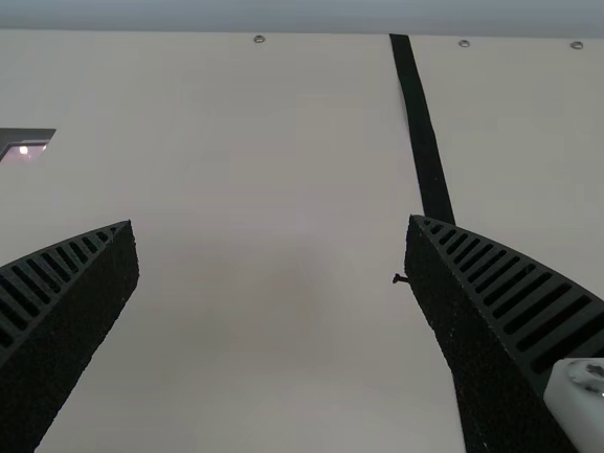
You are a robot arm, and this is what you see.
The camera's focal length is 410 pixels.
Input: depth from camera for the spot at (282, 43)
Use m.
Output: The spot at (282, 43) has a depth from the camera of 0.520m.
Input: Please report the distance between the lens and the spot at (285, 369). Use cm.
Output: The range from the camera to the spot at (285, 369) is 26.8cm.
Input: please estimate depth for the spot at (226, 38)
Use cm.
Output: The spot at (226, 38) lies at roughly 53.0cm from the camera.
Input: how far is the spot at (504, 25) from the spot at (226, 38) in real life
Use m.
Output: The vector from the spot at (226, 38) to the spot at (504, 25) has a length of 0.376m.
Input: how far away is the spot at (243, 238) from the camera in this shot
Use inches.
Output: The camera is separated from the spot at (243, 238) by 13.1in.
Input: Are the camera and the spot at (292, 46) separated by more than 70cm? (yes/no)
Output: No.
